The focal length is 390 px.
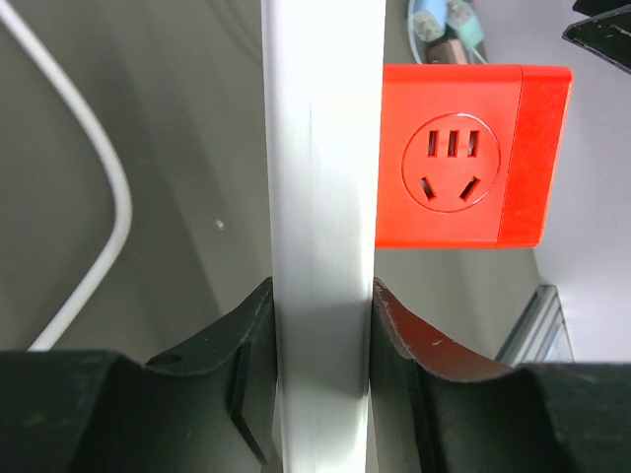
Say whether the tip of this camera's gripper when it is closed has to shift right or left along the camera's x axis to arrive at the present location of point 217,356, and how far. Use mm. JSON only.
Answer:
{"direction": "left", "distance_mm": 21}

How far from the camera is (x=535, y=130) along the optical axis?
0.383 feet

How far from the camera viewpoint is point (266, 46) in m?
0.093

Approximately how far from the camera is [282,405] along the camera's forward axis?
0.124 meters

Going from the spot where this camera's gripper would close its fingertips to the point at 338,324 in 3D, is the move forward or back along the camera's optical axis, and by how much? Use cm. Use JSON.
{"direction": "back", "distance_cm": 3.6}

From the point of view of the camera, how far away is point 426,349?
0.080 m

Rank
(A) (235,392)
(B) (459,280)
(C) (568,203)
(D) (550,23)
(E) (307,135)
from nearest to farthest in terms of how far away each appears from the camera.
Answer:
(A) (235,392), (E) (307,135), (B) (459,280), (D) (550,23), (C) (568,203)

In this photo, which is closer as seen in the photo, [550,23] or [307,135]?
[307,135]

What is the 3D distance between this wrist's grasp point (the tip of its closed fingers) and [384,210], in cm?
4.1

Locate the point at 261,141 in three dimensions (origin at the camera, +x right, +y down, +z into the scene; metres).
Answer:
(-0.041, -0.067, 0.269)

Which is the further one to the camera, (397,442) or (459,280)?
(459,280)

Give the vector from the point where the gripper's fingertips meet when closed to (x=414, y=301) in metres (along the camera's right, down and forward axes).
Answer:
(0.092, 0.044, 0.233)

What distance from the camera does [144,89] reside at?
0.706 ft

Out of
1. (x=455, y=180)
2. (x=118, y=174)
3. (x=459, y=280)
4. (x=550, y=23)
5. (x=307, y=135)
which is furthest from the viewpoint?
(x=550, y=23)

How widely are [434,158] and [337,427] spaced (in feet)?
0.301

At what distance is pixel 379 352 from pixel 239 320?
0.039 meters

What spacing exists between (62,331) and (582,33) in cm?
46.5

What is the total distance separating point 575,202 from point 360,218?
25.83 inches

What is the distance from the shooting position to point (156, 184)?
0.707 feet

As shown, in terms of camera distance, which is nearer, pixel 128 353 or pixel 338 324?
pixel 338 324

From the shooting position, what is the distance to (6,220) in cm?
16.9

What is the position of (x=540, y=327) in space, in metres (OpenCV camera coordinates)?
(0.355, 0.146, 0.615)

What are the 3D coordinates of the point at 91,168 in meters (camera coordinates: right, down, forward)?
(-0.116, -0.035, 0.193)

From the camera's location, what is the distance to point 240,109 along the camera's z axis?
0.259 m

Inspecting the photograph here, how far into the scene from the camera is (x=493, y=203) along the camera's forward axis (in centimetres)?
12.5

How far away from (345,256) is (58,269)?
0.494 feet
